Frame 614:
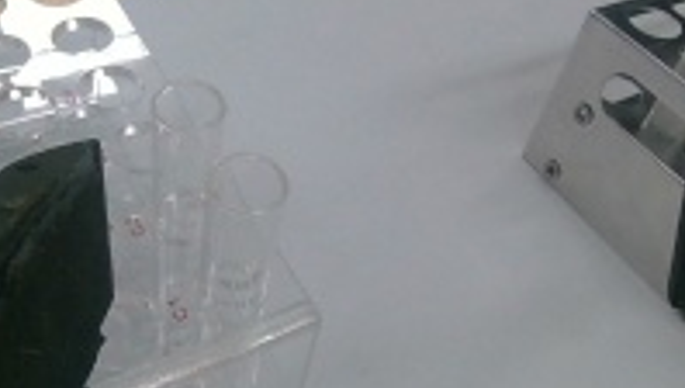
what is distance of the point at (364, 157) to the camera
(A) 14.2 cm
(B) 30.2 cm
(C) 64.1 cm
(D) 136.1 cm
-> (B)
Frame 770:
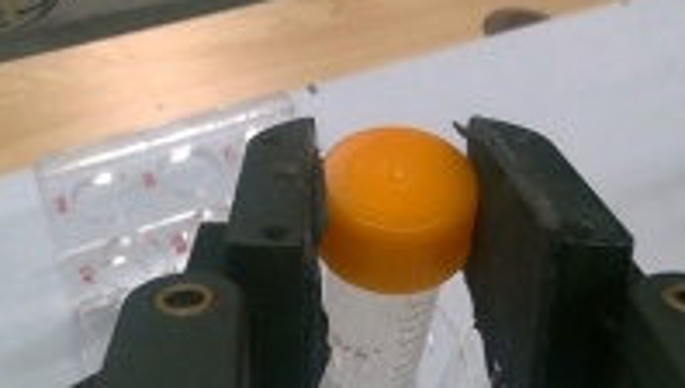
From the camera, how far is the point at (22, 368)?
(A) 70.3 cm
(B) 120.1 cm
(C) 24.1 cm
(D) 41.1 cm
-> (C)
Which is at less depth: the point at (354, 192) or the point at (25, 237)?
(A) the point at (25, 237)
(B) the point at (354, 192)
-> (B)
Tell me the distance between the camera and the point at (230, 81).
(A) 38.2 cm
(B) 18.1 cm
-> (A)
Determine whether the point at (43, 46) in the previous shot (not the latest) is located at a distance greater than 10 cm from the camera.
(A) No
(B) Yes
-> (B)
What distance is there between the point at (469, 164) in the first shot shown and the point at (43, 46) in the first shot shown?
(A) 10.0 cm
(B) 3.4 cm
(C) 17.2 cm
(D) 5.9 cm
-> (C)
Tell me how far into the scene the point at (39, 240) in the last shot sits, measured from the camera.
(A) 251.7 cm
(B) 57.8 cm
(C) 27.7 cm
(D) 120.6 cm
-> (C)
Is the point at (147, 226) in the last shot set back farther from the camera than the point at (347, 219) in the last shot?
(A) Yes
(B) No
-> (A)
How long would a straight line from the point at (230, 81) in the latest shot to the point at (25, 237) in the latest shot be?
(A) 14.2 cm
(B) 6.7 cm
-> (A)
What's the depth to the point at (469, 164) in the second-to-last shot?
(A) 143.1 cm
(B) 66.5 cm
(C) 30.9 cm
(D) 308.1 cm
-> (C)
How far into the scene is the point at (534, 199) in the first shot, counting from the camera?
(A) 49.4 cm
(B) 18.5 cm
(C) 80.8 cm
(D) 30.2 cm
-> (D)
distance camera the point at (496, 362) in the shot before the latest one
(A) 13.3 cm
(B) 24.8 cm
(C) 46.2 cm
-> (B)
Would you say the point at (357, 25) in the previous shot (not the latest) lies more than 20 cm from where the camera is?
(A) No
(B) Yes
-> (B)
